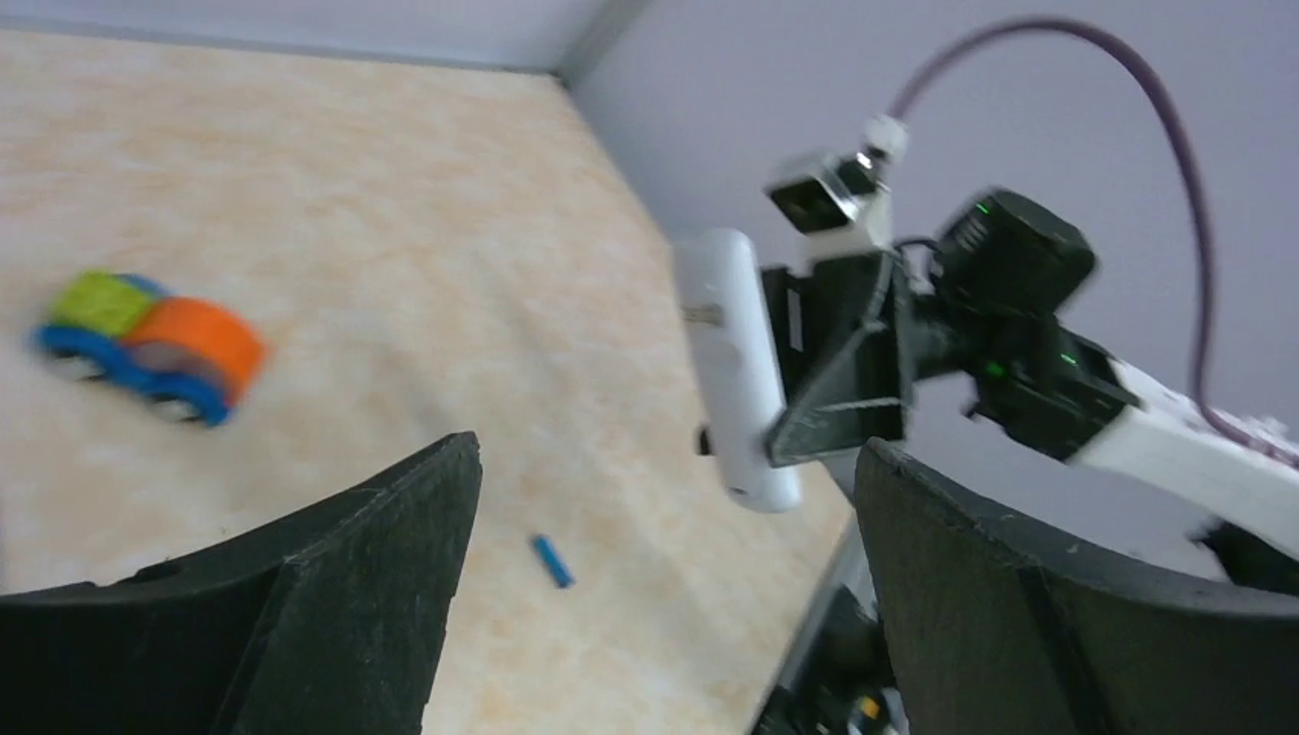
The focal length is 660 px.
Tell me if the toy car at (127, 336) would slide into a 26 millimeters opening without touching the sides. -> No.
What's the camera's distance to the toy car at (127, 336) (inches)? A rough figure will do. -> Approximately 14 inches.
